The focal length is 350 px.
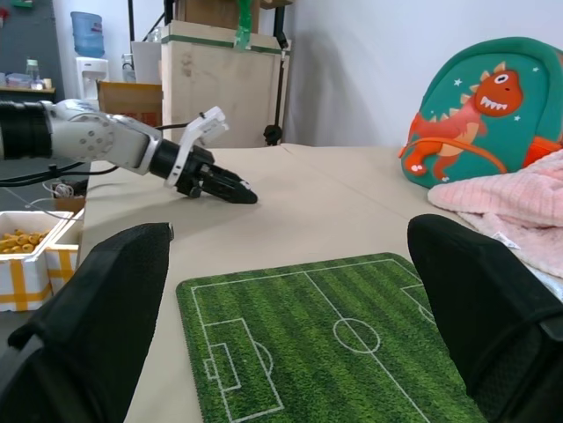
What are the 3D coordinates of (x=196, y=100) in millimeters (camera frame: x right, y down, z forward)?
(-266, -360, 1133)

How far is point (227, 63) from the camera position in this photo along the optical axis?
1.124 metres

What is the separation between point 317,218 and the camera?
1.493ft

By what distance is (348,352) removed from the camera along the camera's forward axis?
238 mm

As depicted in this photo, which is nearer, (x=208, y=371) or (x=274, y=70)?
(x=208, y=371)

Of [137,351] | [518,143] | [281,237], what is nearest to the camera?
[137,351]

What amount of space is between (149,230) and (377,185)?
1.872ft

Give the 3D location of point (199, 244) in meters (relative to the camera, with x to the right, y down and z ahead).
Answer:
(-0.082, 0.036, 0.363)

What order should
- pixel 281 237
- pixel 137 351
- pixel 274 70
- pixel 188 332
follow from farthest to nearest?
pixel 274 70
pixel 281 237
pixel 188 332
pixel 137 351

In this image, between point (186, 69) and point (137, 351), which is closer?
point (137, 351)

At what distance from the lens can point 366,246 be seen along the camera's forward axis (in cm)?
39.2

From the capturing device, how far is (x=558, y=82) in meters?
0.490

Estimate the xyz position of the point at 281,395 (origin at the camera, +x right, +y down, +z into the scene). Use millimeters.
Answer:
(2, 109, 202)

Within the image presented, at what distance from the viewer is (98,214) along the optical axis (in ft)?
1.335

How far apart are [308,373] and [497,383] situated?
170 mm

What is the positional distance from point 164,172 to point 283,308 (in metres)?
0.258

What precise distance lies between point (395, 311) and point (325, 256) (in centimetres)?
9.7

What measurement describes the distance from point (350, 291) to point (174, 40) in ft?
3.343

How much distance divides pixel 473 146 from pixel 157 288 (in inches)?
24.01

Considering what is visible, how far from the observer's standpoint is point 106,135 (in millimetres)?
392

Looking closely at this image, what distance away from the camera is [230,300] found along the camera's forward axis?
0.923 ft

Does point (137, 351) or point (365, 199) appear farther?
point (365, 199)

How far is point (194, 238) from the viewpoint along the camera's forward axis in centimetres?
37.5
